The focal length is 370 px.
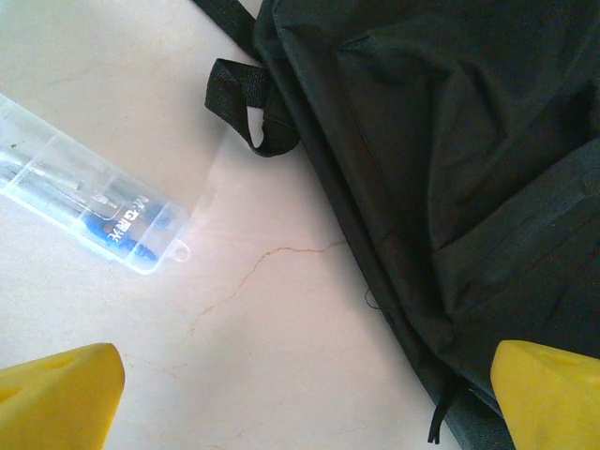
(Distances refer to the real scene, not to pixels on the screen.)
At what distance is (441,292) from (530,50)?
0.175 meters

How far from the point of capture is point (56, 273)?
0.624 ft

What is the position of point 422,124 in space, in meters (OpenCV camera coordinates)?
(0.071, -0.059, 0.216)

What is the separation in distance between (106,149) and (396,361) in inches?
8.85

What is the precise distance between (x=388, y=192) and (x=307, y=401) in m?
0.135

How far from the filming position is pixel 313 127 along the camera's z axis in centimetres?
21.9

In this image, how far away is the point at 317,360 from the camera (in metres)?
0.229

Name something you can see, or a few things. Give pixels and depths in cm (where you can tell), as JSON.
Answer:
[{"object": "student bag", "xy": [450, 141], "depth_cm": 21.4}, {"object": "clear case", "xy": [95, 211]}]

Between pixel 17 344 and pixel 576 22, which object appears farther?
pixel 576 22

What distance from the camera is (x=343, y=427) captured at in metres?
0.227

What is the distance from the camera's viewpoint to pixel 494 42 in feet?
0.793

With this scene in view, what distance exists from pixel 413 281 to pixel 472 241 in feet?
0.135

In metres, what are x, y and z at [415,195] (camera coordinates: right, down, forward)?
(0.068, -0.017, 0.216)

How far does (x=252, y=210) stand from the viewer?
0.764ft

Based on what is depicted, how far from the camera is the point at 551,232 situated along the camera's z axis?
261 mm

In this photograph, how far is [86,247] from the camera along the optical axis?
0.197 metres

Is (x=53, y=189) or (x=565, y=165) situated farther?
(x=565, y=165)
